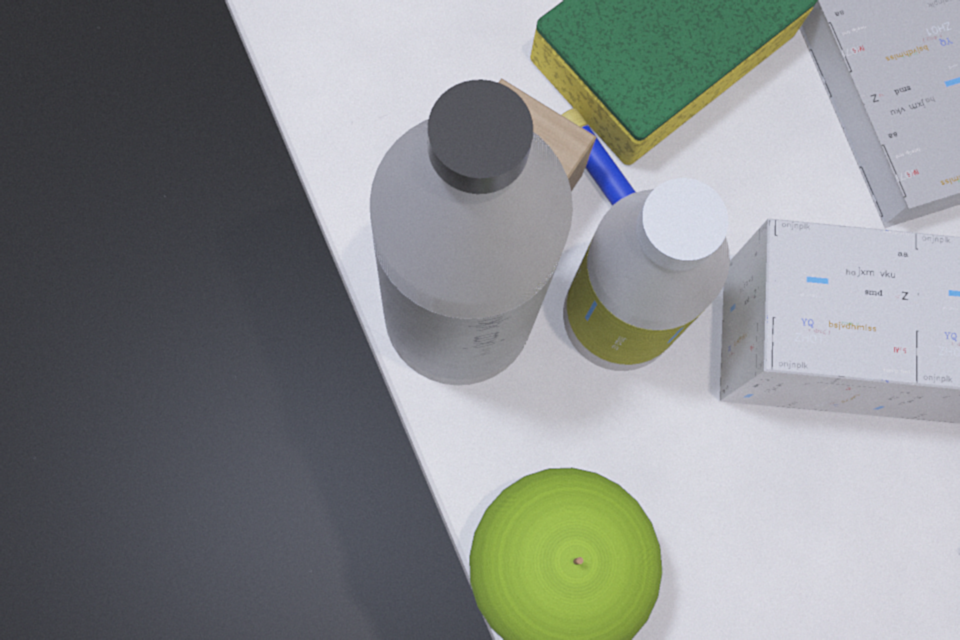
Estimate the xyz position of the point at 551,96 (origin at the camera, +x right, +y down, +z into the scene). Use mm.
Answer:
(35, -108, 559)

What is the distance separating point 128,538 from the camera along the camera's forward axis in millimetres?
1328

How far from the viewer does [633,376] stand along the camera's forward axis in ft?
1.73

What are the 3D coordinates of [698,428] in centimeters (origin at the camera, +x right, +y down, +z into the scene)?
(9.9, 4.9, 52.3)

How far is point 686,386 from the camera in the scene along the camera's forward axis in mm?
528

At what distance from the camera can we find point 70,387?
1.37m

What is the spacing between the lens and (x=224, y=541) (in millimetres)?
1332

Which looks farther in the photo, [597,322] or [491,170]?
[597,322]

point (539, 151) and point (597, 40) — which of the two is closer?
point (539, 151)

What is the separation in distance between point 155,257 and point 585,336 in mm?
1013

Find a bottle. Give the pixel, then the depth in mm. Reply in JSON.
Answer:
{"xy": [648, 274], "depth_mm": 418}

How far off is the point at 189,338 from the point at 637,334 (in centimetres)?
101.6

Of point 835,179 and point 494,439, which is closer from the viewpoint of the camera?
point 494,439

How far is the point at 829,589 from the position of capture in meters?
0.51

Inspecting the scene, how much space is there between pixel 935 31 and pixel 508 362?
0.26 meters

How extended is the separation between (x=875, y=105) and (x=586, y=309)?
0.587 feet

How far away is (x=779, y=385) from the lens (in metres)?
0.48

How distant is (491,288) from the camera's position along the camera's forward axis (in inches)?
14.75
